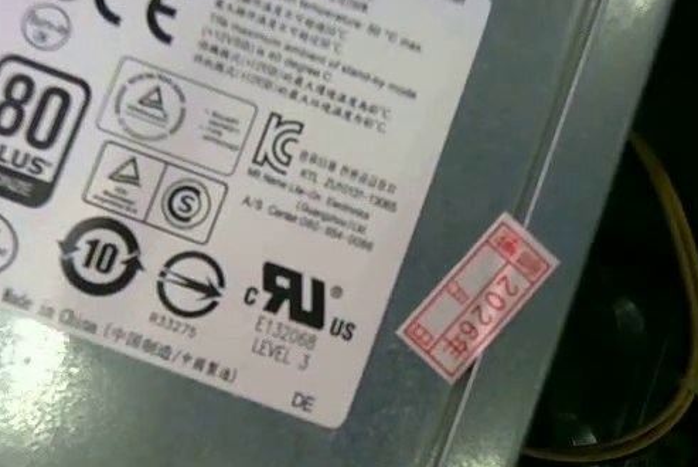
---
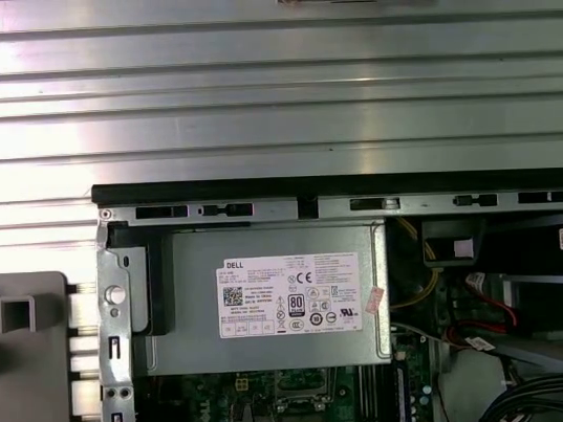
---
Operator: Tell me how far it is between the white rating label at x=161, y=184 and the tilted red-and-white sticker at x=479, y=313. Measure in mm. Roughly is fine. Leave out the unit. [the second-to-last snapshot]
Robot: 31
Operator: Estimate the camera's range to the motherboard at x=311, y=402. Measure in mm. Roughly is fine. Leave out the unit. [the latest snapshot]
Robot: 359
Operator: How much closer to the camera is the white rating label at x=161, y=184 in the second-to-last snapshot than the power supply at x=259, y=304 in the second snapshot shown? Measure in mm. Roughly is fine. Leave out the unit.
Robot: 175
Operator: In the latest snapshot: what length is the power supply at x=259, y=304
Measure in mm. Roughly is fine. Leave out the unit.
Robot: 136
